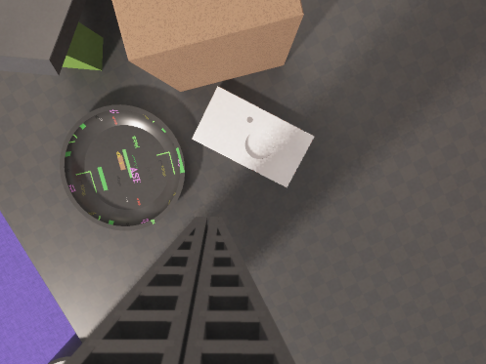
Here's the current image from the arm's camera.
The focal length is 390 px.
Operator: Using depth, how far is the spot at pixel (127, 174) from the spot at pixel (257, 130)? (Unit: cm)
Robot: 14.9 cm
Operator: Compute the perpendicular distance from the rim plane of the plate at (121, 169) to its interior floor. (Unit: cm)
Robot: 1.5 cm
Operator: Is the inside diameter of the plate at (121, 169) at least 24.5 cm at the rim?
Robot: No
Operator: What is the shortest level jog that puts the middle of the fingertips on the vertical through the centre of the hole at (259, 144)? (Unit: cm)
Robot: 3.0 cm
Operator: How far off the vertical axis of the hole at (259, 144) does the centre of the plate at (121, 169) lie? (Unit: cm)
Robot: 14.7 cm
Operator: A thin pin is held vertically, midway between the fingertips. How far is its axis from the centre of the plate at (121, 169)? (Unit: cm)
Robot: 12.5 cm
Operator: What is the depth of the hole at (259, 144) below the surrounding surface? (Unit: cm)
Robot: 0.3 cm
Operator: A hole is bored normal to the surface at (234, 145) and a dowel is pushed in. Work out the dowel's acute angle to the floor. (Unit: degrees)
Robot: 90°
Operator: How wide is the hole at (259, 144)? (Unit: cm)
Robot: 3.1 cm
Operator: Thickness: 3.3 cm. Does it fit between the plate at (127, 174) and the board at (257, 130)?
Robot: No
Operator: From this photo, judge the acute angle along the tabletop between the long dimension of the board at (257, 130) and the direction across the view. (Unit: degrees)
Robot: 27°
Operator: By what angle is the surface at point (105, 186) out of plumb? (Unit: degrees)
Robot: 90°
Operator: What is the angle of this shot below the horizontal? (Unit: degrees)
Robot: 83°
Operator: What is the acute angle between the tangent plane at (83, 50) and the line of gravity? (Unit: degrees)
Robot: 0°
